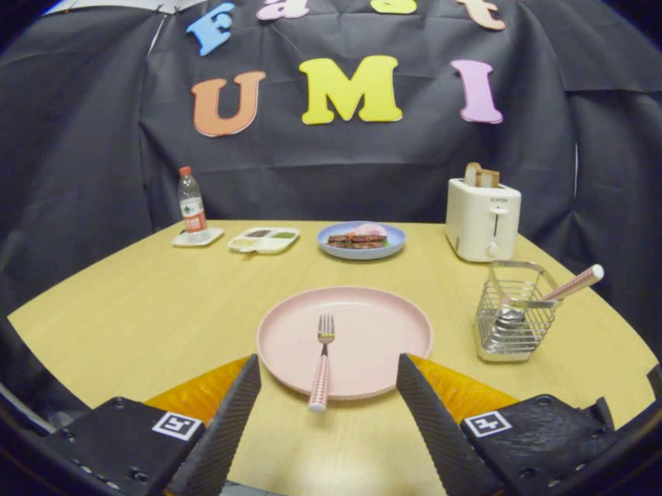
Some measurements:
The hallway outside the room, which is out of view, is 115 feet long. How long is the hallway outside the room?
The hallway outside the room is 115 feet long.

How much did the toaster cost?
The photo can't tell me what the toaster cost.

Need to know the nearer one: the white toaster at pixel (482, 220) or the surface at (273, 315). Reply in plain English.
The surface at (273, 315) is nearer.

Camera-to-pink plate at pixel (378, 330) range? Reply in plain English.
It's roughly 32.3 centimetres from the lens.

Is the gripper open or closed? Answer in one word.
Open

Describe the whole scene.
A gripper faces a light wooden table set with a pink plate holding a fork, a wire basket with a utensil in it, and a white toaster with bread. Farther back are a blue plate of food, a divided dish and a bottle with a red cap. Colorful letters hang on dark fabric behind the table.

How far into the scene is the small divided tray at pixel (263, 239), counting from the camera? Reply in plain English.
It's roughly 63.7 centimetres from the lens.

